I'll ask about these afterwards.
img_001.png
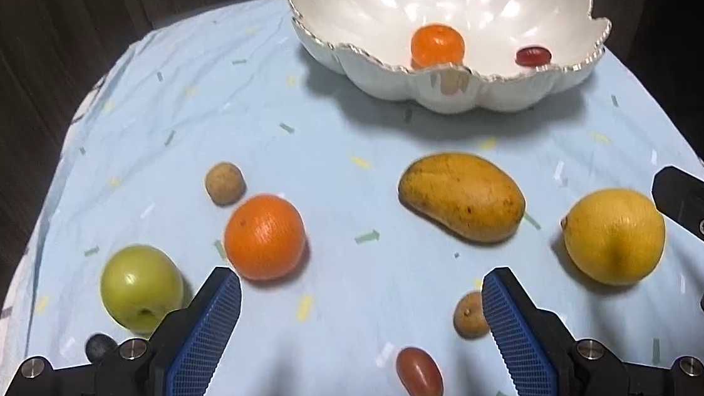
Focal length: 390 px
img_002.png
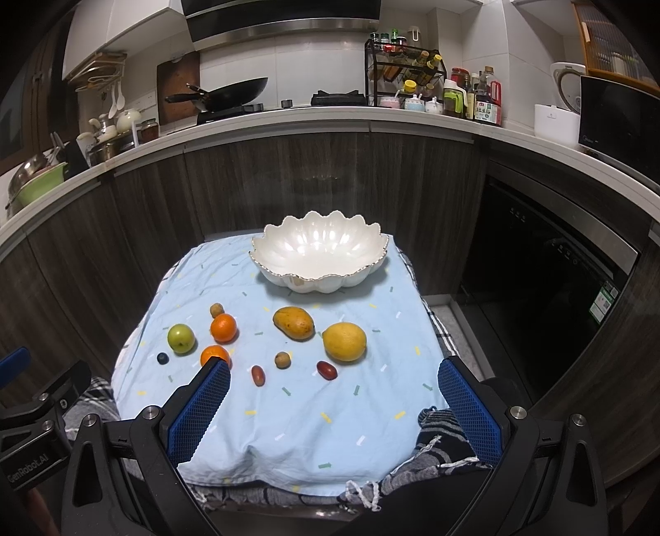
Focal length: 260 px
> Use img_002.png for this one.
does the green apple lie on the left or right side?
left
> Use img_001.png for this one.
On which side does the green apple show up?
left
